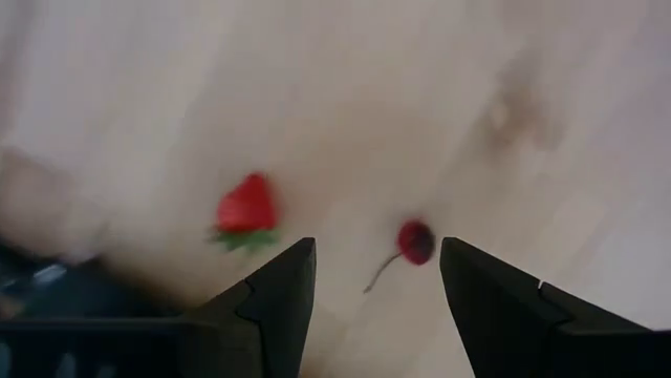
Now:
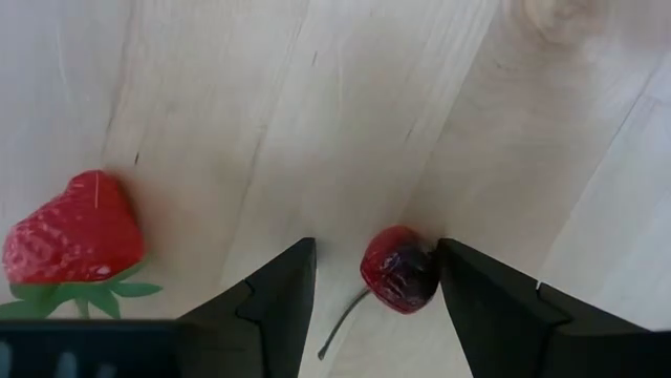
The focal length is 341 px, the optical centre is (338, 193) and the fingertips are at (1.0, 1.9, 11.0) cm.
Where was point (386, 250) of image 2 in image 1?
[410, 233]
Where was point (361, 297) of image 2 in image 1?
[393, 260]
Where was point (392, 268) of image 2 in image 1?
[413, 241]
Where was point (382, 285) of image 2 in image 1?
[407, 251]
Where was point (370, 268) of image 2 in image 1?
[402, 242]
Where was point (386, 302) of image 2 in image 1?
[408, 261]
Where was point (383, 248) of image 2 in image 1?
[408, 232]
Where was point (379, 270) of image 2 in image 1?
[406, 243]
